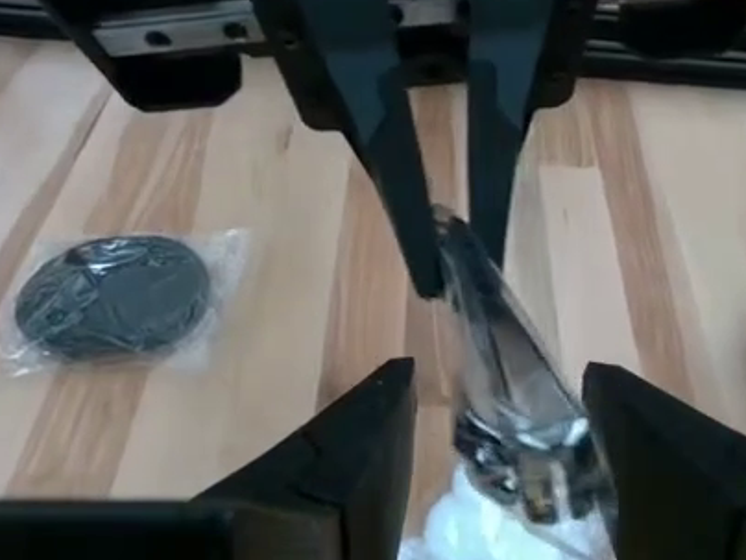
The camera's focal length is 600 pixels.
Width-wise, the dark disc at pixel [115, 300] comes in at 0.098m.
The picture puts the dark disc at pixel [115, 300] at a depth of 0.311m.
